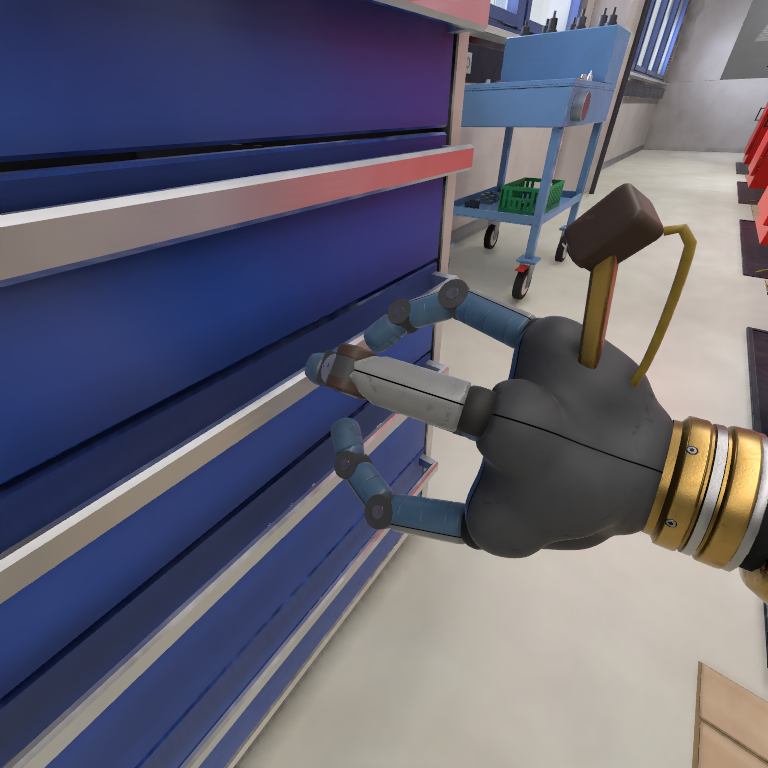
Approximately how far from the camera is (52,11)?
0.450 ft

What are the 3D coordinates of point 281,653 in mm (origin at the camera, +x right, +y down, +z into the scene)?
(-116, 305, 409)

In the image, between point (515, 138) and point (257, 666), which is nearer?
point (257, 666)

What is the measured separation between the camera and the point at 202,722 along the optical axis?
38.9cm

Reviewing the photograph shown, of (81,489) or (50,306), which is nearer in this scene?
(50,306)

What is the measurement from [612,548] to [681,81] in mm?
10128

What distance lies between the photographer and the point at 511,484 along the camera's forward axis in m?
0.153

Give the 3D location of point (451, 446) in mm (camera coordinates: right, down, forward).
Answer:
(186, 172, 993)

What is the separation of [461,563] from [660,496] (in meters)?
0.674

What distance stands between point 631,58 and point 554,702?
4.692 meters

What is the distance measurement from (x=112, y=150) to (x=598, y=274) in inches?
8.58

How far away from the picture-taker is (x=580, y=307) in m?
1.671

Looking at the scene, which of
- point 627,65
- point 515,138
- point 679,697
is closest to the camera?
point 679,697

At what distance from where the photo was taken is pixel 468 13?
27.4 centimetres

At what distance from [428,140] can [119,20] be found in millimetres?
258

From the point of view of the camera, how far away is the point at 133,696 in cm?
29.6

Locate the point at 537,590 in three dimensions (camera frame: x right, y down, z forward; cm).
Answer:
(29.5, 39.6, 69.3)

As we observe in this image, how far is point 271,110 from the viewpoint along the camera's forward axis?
8.50 inches

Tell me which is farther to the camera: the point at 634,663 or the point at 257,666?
the point at 634,663

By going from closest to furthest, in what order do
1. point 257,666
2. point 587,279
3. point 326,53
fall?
point 326,53, point 257,666, point 587,279

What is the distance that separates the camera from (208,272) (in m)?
0.220

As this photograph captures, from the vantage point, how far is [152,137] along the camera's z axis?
17.5cm

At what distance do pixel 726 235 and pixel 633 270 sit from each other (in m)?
1.209
